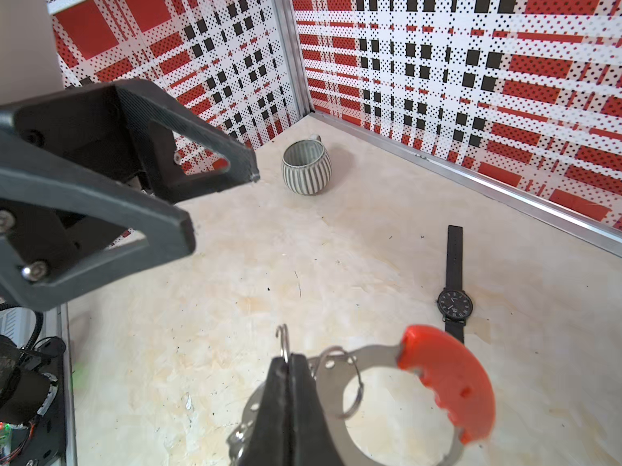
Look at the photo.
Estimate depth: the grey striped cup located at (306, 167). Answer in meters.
Approx. 0.507 m.

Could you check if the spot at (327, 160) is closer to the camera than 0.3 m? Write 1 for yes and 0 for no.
0

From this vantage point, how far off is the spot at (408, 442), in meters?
Approx. 0.311 m.

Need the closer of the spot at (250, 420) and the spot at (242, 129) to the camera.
The spot at (250, 420).

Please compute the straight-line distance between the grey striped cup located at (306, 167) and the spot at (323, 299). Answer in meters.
Approx. 0.227 m.

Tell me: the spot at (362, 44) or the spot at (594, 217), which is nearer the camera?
The spot at (594, 217).

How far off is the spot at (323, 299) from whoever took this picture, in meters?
Approx. 0.428 m.

